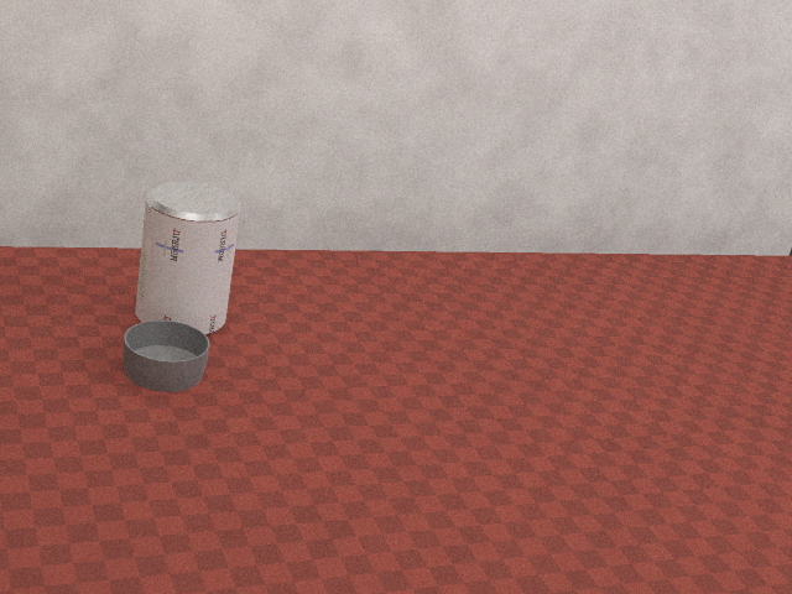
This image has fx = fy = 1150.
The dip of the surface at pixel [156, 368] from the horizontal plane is 89°.
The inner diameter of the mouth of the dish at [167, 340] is 6.1 centimetres.
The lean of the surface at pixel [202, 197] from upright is 90°.
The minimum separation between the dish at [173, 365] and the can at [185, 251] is 1.9 centimetres.
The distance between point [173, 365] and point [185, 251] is 9.8 centimetres.
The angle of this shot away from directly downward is 65°.
